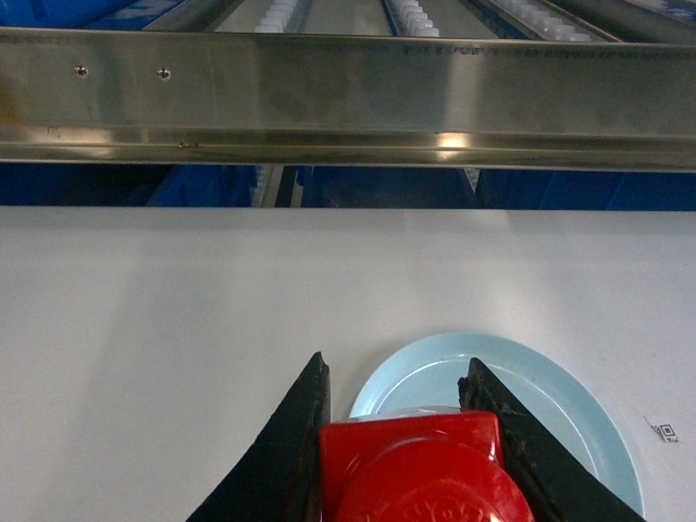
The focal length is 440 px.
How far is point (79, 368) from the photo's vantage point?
32.9 centimetres

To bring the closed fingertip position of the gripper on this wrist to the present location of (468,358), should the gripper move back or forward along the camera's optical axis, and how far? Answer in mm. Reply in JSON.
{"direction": "forward", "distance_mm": 235}

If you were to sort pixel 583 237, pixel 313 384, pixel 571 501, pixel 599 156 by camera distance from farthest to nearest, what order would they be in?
pixel 583 237 > pixel 599 156 > pixel 313 384 > pixel 571 501

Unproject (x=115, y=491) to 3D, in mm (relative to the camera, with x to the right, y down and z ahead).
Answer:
(-152, 140, 274)

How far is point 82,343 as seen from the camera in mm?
342

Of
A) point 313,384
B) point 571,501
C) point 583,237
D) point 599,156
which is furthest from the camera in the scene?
point 583,237

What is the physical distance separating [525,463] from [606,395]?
31.4 centimetres

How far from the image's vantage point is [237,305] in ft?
1.216

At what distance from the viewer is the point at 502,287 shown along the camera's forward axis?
1.297 ft

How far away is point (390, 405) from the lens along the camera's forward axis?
30.9cm

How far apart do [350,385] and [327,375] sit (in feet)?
0.786

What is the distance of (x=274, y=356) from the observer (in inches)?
13.37

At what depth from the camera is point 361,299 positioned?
38.0 cm

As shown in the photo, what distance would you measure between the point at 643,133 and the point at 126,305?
0.452 meters

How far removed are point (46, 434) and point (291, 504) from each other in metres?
0.319

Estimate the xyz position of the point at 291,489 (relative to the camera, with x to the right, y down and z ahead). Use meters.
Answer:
(-0.009, 0.031, 0.062)

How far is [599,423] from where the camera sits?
29.7 cm

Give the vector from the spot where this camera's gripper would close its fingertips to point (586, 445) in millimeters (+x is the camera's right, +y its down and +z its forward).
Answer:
(148, 96, 194)

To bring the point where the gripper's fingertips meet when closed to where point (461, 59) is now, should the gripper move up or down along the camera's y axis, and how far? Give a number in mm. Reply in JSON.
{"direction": "up", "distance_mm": 172}

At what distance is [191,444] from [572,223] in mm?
412

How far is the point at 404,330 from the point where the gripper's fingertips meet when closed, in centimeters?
26.2

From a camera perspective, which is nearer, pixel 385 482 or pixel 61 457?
pixel 385 482

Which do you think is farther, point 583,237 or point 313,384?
point 583,237

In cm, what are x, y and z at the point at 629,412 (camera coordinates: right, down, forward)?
(20.1, 10.5, 31.9)

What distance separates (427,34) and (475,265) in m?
0.213

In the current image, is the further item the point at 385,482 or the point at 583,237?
the point at 583,237

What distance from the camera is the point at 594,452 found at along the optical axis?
0.956 ft
